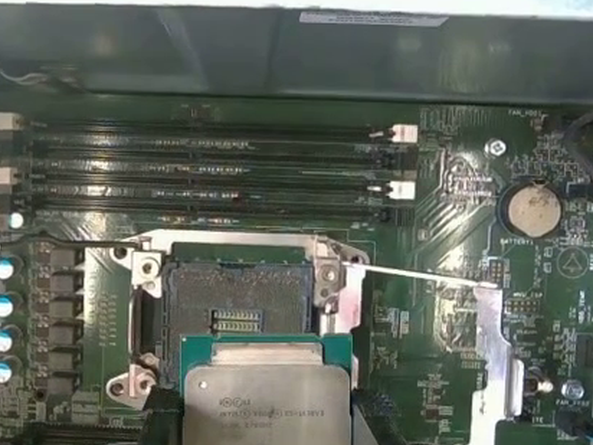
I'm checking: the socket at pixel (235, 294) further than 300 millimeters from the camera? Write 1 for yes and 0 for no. 0
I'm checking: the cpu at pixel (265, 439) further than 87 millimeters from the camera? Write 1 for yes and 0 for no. 1
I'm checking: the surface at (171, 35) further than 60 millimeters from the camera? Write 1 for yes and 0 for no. 1
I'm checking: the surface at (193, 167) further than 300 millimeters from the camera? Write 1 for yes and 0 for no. 0
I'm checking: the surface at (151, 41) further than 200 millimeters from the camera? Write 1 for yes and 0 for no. 0
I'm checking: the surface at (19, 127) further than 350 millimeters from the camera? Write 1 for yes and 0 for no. 0
